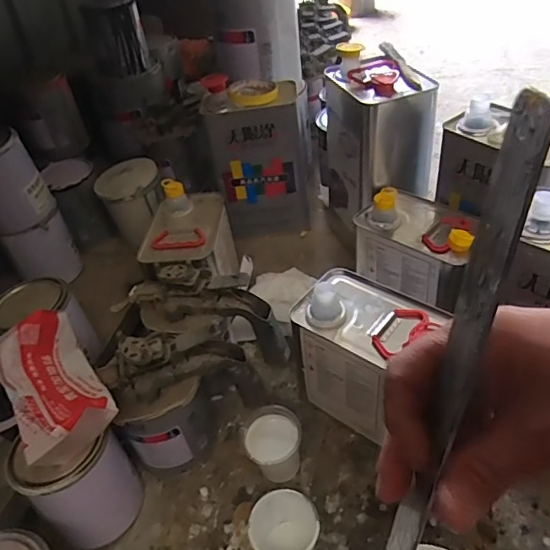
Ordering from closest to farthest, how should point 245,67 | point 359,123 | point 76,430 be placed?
point 76,430 → point 359,123 → point 245,67

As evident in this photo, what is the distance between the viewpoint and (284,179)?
2.917ft

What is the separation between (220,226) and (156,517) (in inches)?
16.10

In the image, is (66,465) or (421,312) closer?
(66,465)

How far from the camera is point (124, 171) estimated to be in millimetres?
843

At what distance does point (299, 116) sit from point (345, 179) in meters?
0.13

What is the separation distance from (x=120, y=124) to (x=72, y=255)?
352 mm

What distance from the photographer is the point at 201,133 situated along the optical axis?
917 millimetres

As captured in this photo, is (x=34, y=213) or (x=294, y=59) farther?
(x=294, y=59)

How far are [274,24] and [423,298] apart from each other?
0.56 metres

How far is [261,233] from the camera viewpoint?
940 mm

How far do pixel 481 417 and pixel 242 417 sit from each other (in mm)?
509

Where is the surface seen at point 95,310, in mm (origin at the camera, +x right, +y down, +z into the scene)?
(-292, 58, 812)

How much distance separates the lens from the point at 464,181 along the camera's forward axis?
69.1cm

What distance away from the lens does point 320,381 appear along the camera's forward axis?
0.57m

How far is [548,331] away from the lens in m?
0.20

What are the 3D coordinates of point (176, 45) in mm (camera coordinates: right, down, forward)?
(-239, -558, 1213)

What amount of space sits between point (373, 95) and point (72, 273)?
0.56 metres

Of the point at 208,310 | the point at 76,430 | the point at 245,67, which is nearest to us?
the point at 76,430

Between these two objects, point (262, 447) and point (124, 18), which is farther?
point (124, 18)

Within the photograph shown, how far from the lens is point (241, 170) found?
34.51 inches

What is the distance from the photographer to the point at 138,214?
33.36 inches

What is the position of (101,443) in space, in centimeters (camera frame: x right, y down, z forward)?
(-17.8, 17.3, 51.2)
